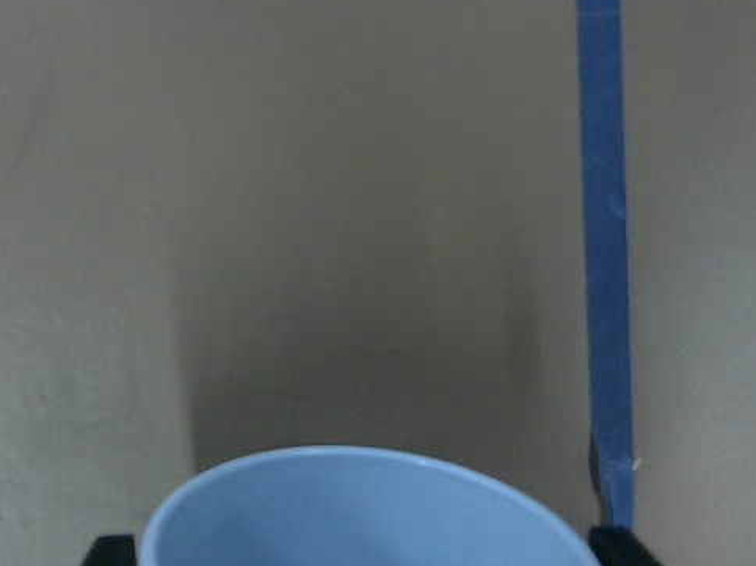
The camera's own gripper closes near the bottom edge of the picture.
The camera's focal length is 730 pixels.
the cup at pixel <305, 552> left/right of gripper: Left
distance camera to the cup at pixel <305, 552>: 0.15m
